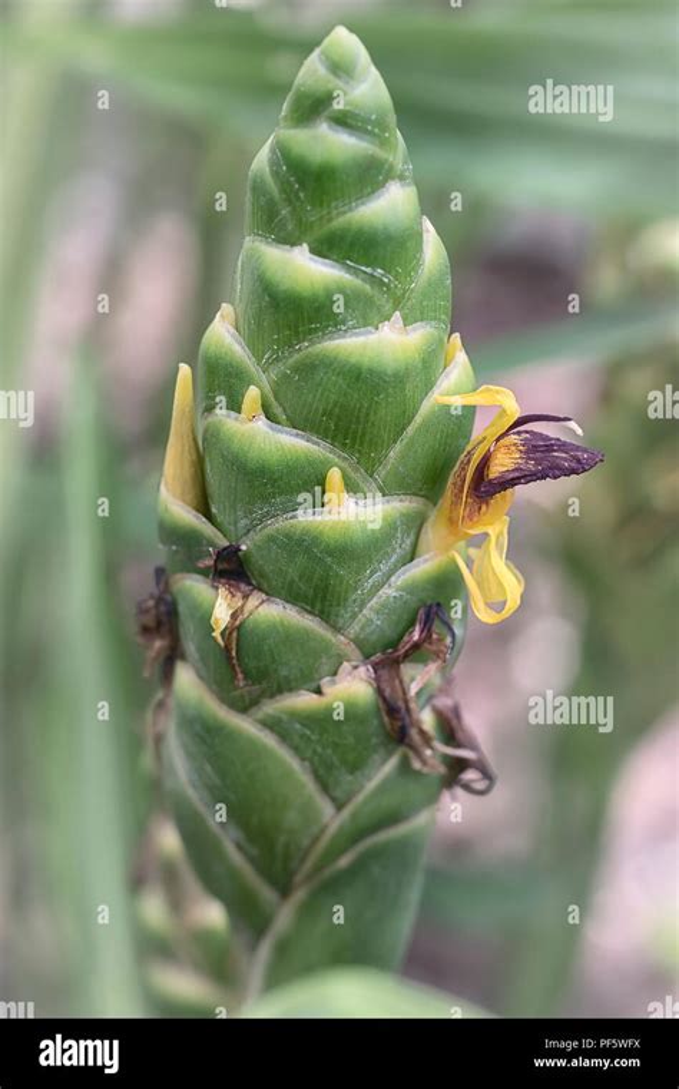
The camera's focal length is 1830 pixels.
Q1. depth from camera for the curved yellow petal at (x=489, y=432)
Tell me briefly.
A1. Depth: 0.144 m.

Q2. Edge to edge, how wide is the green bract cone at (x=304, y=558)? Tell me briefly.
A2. It measures about 0.023 m.

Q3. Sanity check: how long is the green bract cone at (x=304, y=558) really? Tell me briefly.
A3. Best guess, 0.075 m.

